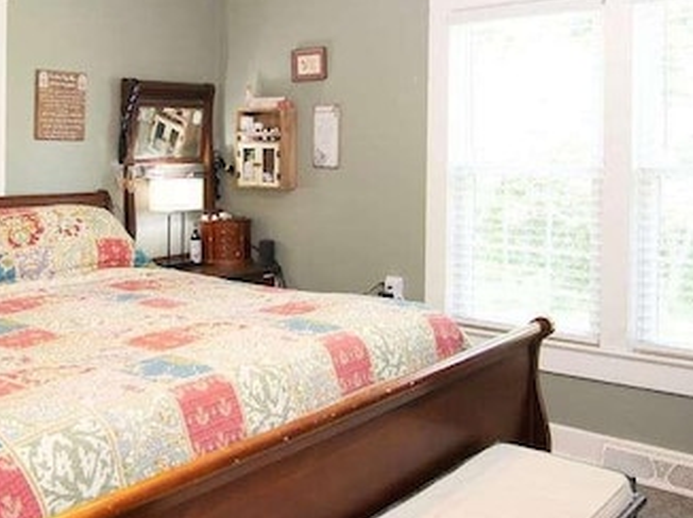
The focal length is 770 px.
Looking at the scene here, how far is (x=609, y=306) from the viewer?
363cm

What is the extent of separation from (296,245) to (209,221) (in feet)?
1.75

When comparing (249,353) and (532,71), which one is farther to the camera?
(532,71)

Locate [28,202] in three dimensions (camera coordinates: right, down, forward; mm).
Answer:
(-1611, -278, 3719)

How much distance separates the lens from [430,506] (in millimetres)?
2095

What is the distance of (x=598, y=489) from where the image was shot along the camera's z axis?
7.40 ft

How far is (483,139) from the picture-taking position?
12.9 feet

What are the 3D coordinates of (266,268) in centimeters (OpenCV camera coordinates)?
(-47, 5, 450)

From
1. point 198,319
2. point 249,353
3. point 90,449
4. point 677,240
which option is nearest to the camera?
point 90,449

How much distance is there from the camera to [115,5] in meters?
4.11

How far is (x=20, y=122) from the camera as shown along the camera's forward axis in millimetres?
3697

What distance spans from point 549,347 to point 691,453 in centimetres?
67

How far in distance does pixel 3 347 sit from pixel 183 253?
2565 mm

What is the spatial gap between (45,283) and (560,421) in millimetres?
2402

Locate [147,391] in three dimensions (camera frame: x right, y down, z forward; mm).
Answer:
(-449, 296, 1729)

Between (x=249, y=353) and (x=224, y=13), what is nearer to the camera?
(x=249, y=353)

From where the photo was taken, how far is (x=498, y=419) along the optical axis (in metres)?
2.74

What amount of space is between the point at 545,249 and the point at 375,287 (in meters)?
0.92

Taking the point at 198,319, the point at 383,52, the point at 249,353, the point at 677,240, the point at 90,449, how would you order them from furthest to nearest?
the point at 383,52
the point at 677,240
the point at 198,319
the point at 249,353
the point at 90,449

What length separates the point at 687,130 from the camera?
3401mm

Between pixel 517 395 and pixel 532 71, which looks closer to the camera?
pixel 517 395

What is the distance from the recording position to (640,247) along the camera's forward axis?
356 centimetres

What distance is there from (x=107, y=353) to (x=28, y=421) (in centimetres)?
57
